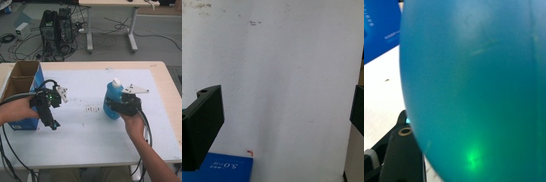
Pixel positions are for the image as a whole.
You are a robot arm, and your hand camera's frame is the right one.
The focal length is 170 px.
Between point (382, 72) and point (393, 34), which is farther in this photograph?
point (393, 34)

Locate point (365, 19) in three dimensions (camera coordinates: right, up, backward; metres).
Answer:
(-0.162, 0.130, -0.318)

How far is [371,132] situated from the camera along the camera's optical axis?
0.233 metres

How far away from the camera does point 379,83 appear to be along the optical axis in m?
0.302

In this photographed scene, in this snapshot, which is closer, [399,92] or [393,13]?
[399,92]

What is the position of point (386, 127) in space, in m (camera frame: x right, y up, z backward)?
(-0.093, -0.049, -0.236)

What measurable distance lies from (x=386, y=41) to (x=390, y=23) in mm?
38

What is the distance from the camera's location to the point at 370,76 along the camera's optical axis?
32.0 cm

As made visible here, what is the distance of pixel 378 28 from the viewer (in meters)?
0.341

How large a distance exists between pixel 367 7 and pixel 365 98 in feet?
0.538

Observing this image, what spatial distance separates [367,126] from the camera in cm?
24.1

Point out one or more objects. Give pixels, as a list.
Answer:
- blue bottle [517, 87]

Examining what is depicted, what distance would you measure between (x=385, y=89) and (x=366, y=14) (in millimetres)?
146

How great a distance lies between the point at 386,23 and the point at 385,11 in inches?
0.94

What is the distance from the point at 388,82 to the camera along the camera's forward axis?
0.301 metres

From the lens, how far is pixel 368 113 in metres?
0.257

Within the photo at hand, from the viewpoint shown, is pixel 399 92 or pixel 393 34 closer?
pixel 399 92

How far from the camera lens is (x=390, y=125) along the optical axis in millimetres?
236
